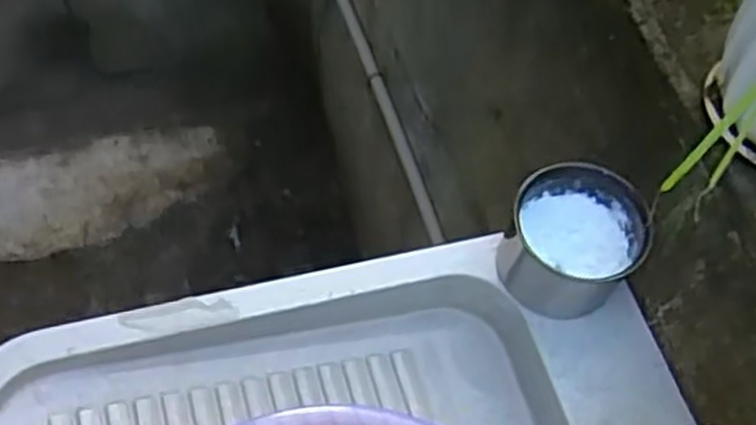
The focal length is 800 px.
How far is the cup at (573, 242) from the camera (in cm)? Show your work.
Endpoints: (573, 163), (573, 319)
Physical size: about 12.9 cm
Size in pixels = 319 - 163 = 156 px
Distance = focal length * physical size / size in pixels = 800 * 12.9 / 156 = 66.2 cm
